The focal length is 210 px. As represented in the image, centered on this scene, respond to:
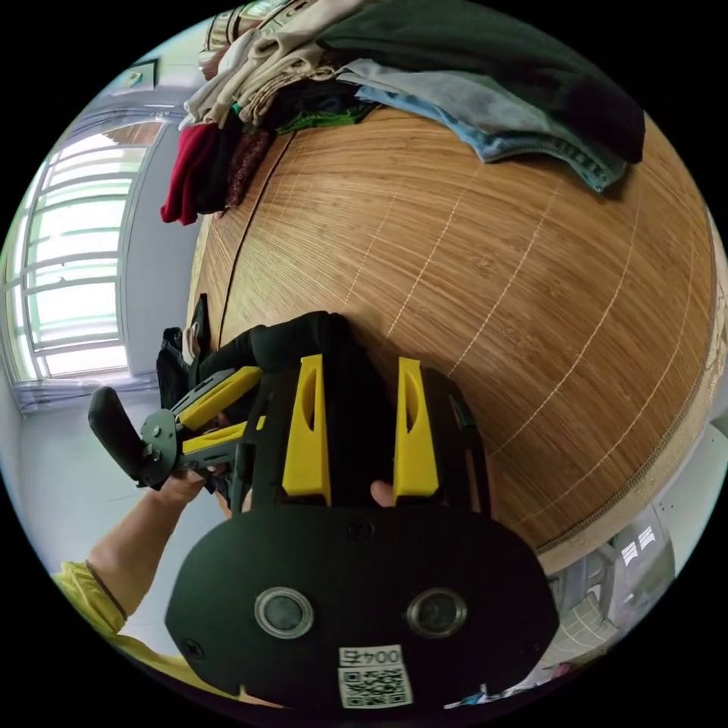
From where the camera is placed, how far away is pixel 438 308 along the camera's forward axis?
0.142 m

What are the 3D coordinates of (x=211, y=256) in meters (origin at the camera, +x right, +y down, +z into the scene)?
(-0.539, -0.405, 0.566)

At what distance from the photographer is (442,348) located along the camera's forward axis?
14.3 centimetres

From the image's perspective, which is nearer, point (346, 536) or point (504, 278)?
point (346, 536)

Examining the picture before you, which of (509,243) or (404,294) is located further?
(404,294)

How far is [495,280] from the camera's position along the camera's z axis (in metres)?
0.113

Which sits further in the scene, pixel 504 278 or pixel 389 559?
pixel 504 278

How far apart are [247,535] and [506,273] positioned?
176 millimetres

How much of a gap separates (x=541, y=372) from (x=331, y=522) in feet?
0.444

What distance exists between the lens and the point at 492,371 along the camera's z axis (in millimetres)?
122

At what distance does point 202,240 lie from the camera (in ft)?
2.315

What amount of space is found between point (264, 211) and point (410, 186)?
314mm

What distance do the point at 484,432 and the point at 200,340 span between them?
2.488 feet

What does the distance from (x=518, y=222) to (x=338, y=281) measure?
167 millimetres

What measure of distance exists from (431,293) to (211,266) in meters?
0.772

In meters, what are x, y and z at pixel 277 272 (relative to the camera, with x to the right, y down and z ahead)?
(-0.128, -0.146, 0.278)

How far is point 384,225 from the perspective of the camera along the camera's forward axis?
0.161 m

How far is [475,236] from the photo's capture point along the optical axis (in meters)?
0.116

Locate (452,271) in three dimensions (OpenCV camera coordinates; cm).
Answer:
(6.3, -7.0, 13.1)

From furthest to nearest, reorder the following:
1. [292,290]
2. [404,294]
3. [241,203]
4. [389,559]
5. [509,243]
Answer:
1. [241,203]
2. [292,290]
3. [404,294]
4. [509,243]
5. [389,559]

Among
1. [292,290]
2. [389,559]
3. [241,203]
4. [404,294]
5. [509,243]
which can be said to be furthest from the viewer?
[241,203]

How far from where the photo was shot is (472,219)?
114 mm

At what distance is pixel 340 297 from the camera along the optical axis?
0.202m
